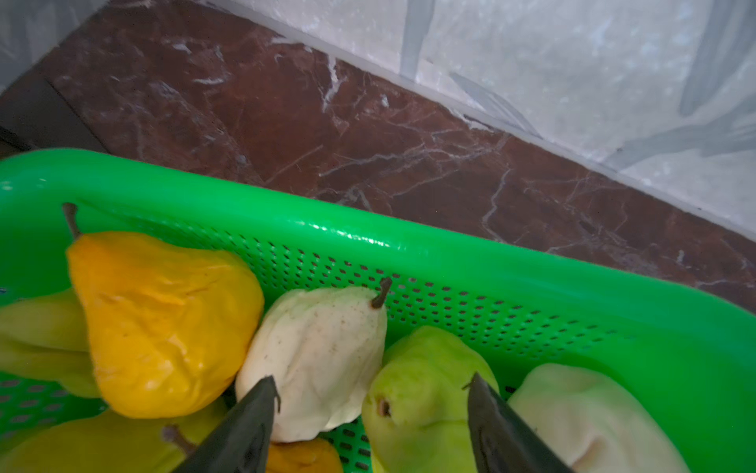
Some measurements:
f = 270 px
fingertips—the green pear at pixel (x=415, y=401) distance, in cm? 2 centimetres
